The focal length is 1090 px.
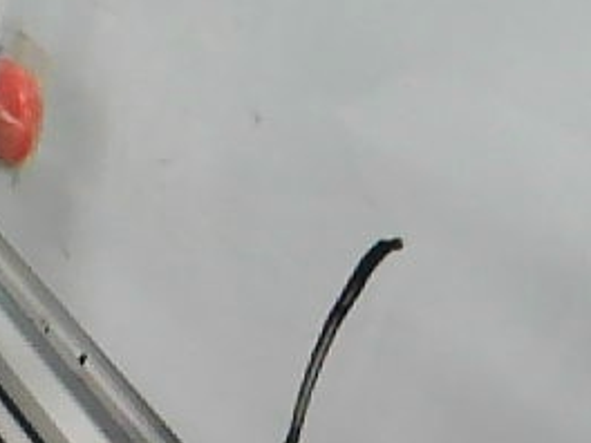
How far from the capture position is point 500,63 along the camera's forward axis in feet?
0.693

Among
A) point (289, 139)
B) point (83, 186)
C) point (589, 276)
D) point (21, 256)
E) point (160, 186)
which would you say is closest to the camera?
point (589, 276)

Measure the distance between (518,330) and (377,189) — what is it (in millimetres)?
42

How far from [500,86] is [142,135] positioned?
12.3 cm

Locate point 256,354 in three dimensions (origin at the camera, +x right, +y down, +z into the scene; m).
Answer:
(-0.011, 0.036, 0.299)

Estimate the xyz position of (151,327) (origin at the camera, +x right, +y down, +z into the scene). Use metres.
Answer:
(-0.045, 0.033, 0.337)

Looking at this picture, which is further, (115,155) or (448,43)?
(115,155)

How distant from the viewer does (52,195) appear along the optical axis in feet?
1.172

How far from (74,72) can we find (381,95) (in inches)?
4.78

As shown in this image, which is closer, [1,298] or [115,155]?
[115,155]

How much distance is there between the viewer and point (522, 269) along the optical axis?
22.2 centimetres

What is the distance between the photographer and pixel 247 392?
0.308 m

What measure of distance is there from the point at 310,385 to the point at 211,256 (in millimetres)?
45

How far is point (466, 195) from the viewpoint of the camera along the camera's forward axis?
22.7 cm

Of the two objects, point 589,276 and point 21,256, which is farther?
point 21,256

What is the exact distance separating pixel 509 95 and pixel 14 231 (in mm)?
228

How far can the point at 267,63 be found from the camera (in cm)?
25.8

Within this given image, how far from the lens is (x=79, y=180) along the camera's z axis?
341 mm

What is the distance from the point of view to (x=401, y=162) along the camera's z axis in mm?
237

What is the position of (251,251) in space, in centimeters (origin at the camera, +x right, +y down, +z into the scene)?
(-1.1, 0.8, 28.5)

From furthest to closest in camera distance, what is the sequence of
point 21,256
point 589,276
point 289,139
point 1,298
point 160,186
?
point 1,298
point 21,256
point 160,186
point 289,139
point 589,276

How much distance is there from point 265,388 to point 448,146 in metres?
0.103

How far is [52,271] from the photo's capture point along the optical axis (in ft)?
1.234
